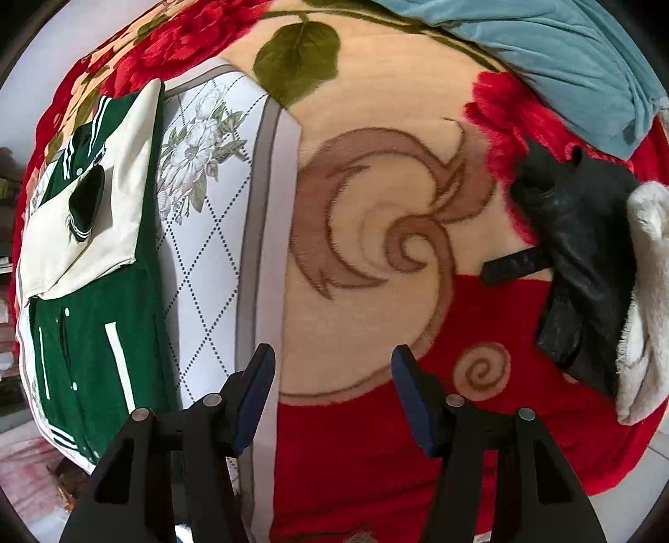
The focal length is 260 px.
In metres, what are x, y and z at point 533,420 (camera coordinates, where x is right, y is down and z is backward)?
(0.062, 0.043, -0.053)

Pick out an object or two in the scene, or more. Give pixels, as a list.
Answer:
- jacket [92,292]
- teal cloth [564,54]
- black garment [581,259]

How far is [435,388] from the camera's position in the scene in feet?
0.25

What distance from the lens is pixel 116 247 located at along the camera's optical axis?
195 mm

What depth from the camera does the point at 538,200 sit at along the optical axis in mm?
156

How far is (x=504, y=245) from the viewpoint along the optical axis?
18.6 cm

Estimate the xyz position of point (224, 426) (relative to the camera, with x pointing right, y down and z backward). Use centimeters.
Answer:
(-3.3, 4.4, -6.3)

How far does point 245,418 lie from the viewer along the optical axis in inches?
2.80

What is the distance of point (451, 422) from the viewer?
62 millimetres

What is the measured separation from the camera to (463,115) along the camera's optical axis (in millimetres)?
192

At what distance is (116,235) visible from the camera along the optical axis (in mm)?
197
